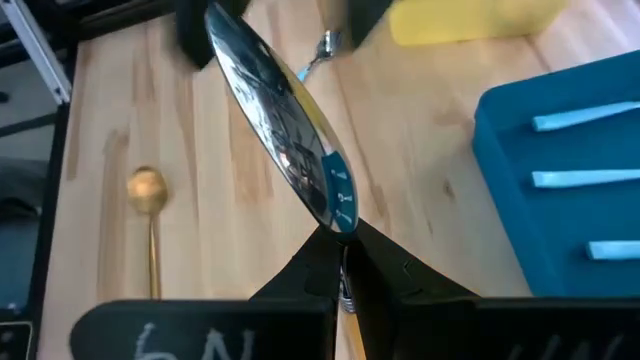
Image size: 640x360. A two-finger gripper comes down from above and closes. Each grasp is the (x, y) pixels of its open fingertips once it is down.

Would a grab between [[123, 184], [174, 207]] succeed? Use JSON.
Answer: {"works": true}

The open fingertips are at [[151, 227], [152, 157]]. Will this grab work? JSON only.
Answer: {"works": true}

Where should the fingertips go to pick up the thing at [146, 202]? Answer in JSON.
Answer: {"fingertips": [[119, 202], [181, 177]]}

